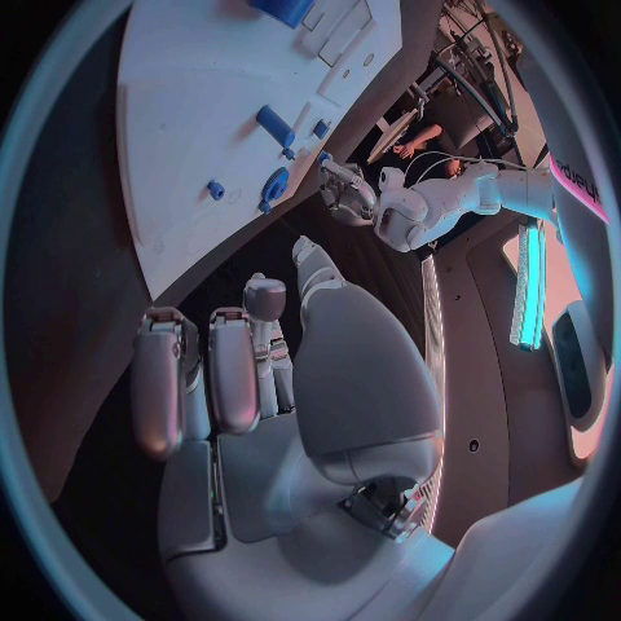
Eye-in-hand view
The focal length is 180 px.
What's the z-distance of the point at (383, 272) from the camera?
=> about 1407mm
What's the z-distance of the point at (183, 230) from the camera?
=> about 159mm
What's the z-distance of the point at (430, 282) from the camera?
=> about 2055mm
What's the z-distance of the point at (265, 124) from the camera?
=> about 119mm
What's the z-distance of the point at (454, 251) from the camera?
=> about 1953mm
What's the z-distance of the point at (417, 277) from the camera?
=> about 2073mm
